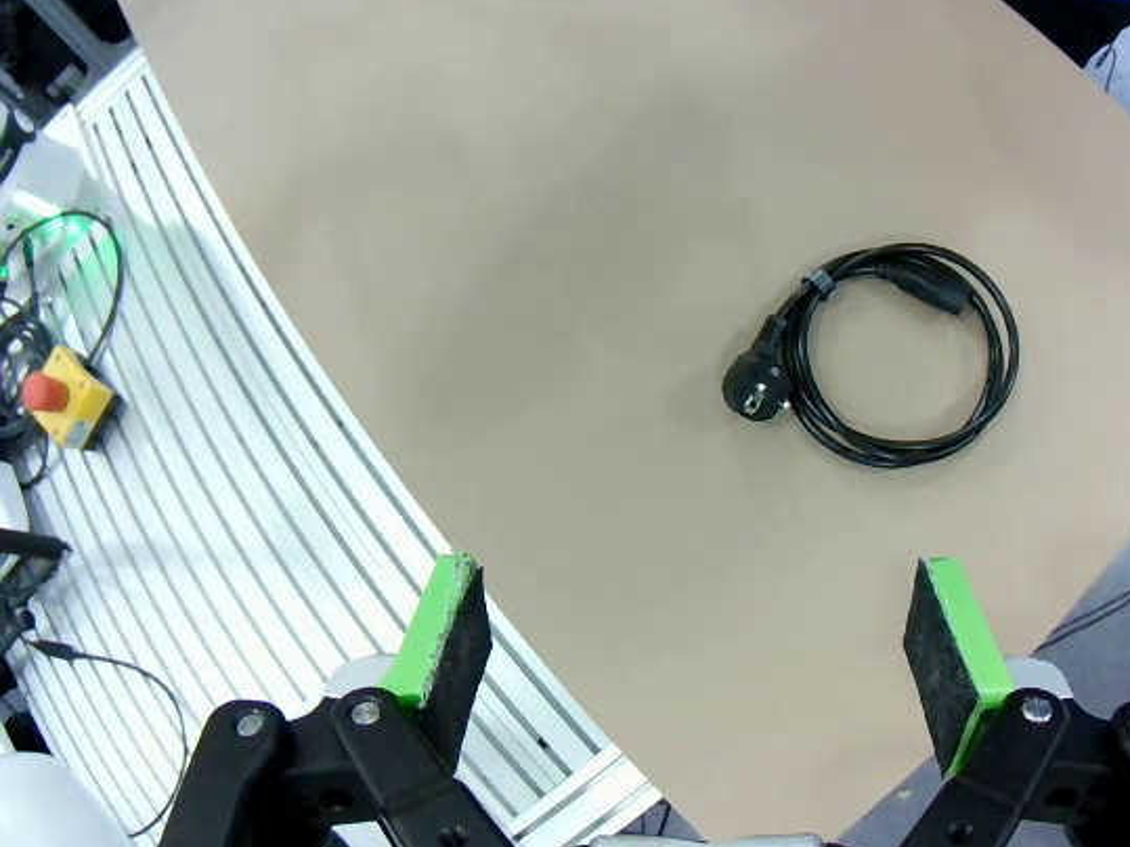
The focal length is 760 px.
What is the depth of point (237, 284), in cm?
66.3
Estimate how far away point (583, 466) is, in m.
0.46
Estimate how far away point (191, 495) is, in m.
0.61
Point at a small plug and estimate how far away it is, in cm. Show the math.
Pixel: (757, 386)
Edges: (728, 372), (783, 367)
Span in the image = sqrt((783 - 728)^2 + (372 - 367)^2) = 55 px
Real span: about 3.2 cm
Distance from the camera = focal length * real span / span in the image = 760 * 3.2 / 55 = 44.2 cm
